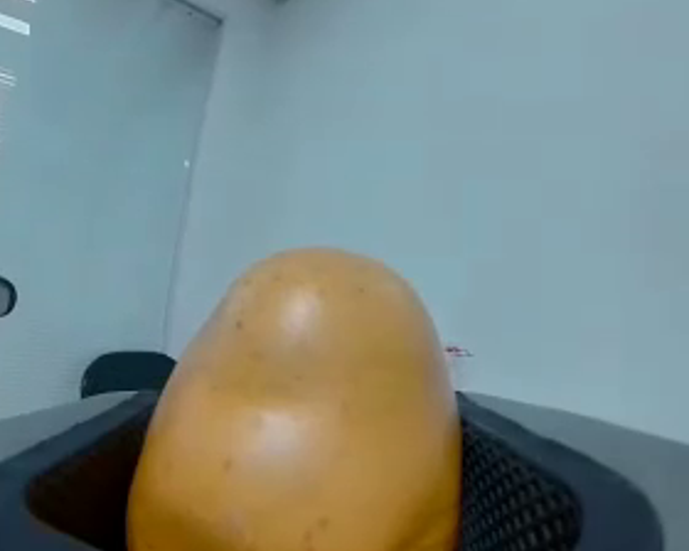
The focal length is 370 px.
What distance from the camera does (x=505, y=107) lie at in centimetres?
93.4

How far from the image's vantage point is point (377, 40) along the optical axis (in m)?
1.274

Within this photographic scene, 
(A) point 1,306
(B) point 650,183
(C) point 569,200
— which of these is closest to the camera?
(A) point 1,306

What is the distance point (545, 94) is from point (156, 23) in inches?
65.31

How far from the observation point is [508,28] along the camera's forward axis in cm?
92.2

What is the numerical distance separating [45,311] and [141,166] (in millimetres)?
719

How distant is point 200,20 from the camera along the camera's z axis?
4.951ft

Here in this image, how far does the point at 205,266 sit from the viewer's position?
1.627 m

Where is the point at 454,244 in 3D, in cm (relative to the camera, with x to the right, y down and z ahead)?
(30.4, -8.1, 102.0)

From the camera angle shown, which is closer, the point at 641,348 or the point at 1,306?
the point at 1,306

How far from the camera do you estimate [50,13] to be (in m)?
1.009

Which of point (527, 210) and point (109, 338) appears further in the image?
point (109, 338)

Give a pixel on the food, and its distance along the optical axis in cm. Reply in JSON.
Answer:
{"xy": [303, 475], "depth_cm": 6.5}

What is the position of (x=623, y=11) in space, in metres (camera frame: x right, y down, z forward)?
(0.749, -0.643, 0.701)

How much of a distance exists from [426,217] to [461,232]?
0.122 m

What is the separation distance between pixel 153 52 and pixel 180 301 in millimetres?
1157

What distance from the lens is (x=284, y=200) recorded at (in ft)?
5.074

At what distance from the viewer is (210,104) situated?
1.609m
